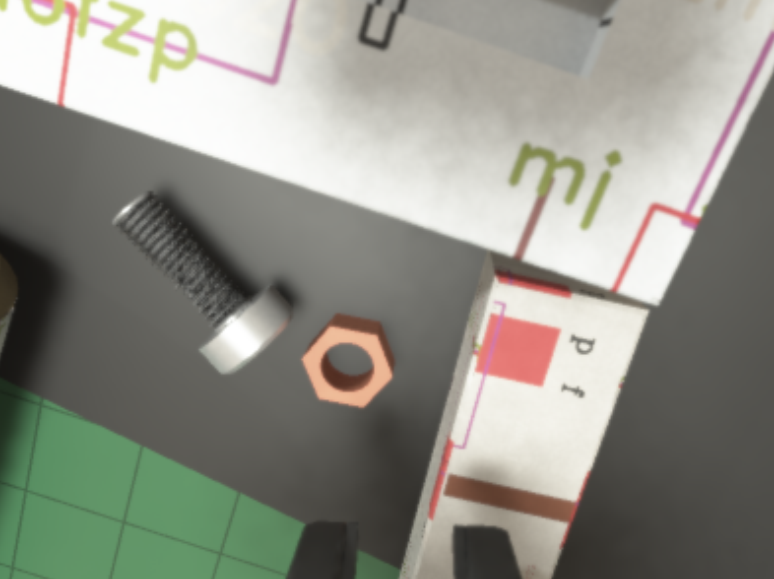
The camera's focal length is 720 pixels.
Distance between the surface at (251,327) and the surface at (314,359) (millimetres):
17 mm
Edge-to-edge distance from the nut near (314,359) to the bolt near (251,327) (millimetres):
7 mm
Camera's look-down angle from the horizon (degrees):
72°
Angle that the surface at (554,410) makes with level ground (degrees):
0°
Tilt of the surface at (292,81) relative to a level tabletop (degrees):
0°
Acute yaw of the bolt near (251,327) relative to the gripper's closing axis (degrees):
49°
